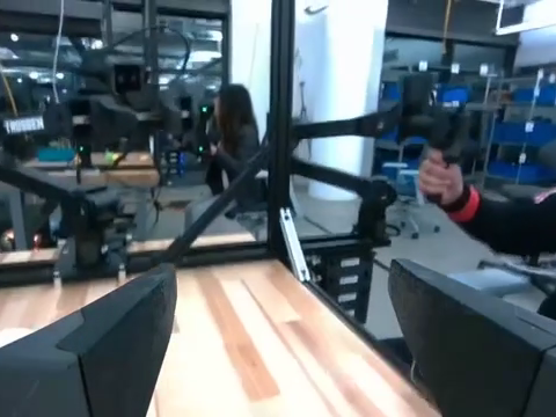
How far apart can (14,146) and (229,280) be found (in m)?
0.47

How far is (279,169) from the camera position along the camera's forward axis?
2.430 ft

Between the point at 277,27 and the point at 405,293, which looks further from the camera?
the point at 277,27

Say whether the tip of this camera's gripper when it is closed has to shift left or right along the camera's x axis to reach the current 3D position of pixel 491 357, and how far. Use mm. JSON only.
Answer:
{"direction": "right", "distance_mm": 38}

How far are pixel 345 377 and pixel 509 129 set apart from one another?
5062 mm

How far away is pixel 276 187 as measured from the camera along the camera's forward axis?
0.75 m

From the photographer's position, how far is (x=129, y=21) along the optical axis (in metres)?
4.52

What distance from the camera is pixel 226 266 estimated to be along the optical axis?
2.417ft

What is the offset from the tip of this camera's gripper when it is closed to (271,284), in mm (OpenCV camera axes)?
(-14, 115, 560)

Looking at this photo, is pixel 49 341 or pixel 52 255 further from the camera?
pixel 52 255

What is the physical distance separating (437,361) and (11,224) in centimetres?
262.6

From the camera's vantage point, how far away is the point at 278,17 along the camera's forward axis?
683 millimetres

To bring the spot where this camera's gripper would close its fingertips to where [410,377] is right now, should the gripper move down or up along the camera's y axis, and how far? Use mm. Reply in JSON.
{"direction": "down", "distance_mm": 171}

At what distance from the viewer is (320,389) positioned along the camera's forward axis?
41.4cm

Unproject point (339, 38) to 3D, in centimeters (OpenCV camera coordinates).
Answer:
(73.0, -202.7, 455.9)

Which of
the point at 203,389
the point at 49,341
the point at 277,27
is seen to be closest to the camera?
the point at 49,341

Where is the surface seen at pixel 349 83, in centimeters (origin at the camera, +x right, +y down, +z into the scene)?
(85.9, -152.2, 467.9)

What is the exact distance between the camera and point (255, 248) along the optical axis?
804mm

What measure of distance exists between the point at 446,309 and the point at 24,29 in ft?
16.85

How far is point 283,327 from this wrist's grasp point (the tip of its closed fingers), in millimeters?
449

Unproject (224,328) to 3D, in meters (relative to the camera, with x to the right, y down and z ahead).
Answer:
(-0.076, 0.169, 0.521)

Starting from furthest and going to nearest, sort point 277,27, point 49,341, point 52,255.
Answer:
point 52,255 > point 277,27 > point 49,341

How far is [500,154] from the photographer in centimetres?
469.3

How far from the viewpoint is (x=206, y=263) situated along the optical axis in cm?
73.1

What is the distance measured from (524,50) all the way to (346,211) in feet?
9.30

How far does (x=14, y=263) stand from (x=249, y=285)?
1.458 feet

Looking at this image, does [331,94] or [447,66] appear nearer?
[331,94]
